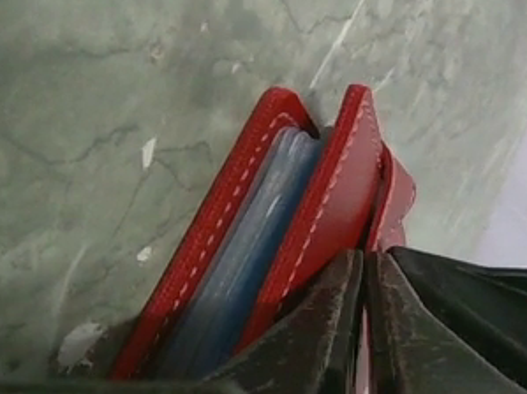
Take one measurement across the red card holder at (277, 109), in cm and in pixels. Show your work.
Physical span ≈ 4.9 cm
Edges: (136, 322), (300, 100)
Span in the image = √((300 − 136)² + (322 − 100)²) = 276 px
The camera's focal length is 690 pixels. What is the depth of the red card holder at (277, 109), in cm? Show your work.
Distance from the camera = focal length × physical span / span in the image = 690 × 4.9 / 276 = 12.3 cm
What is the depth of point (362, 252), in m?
0.150
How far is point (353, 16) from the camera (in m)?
0.144
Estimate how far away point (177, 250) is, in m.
0.114
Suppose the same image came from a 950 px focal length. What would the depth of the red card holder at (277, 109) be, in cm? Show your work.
Distance from the camera = focal length × physical span / span in the image = 950 × 4.9 / 276 = 16.9 cm
